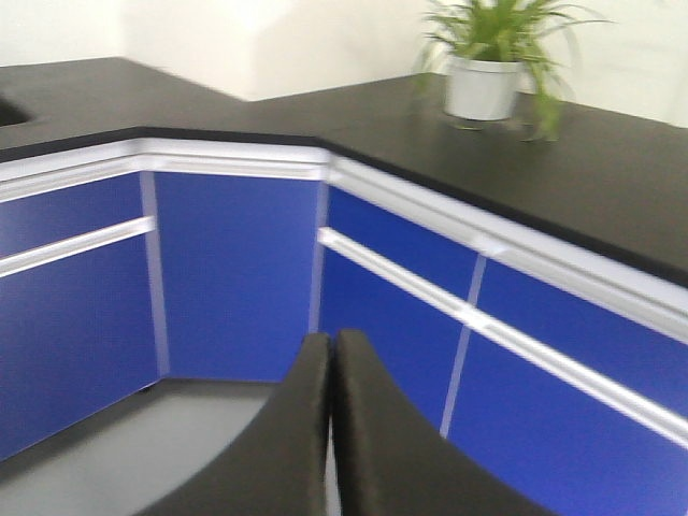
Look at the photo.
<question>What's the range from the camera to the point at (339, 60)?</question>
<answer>It's 1.437 m away.</answer>
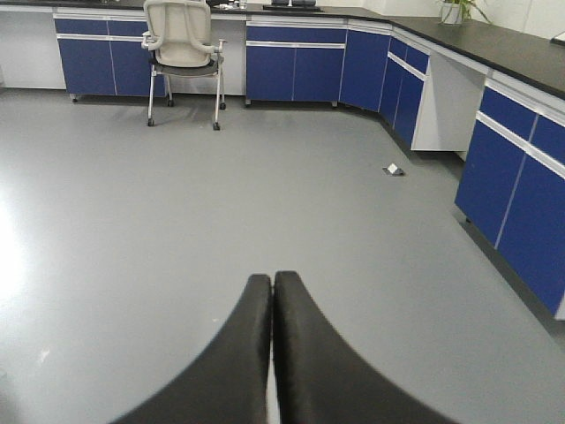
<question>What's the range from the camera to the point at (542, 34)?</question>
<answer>It's 2.440 m away.</answer>
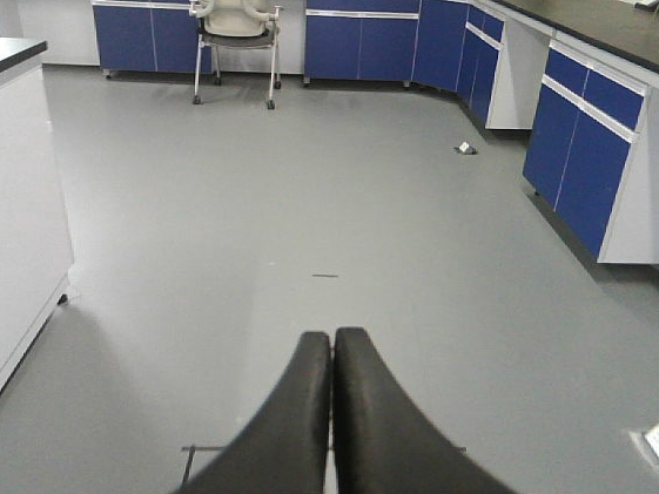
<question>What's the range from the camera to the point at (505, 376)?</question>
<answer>It's 1.518 m away.</answer>
